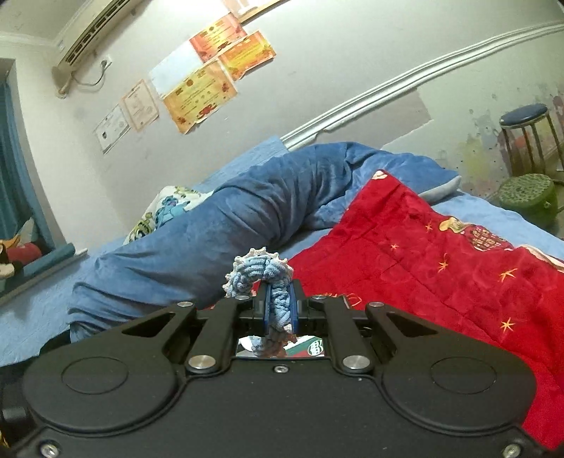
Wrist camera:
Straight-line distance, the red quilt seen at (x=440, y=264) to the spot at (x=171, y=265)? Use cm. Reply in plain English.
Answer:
That's roughly 70.1 cm.
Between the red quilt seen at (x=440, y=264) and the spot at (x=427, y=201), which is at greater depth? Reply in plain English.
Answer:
I think the spot at (x=427, y=201).
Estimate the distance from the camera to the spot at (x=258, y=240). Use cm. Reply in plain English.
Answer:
Roughly 82.6 cm from the viewpoint.
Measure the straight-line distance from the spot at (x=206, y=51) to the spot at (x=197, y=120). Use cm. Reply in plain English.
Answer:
~39.2 cm
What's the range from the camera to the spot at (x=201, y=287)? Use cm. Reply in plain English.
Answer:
I'd estimate 76.4 cm.
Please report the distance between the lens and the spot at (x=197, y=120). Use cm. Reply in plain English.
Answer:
Depth: 125.4 cm.
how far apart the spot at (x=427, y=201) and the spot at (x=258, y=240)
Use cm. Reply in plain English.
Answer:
Somewhere around 50.8 cm.
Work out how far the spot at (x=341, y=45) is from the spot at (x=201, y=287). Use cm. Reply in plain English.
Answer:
Straight line: 122.5 cm.
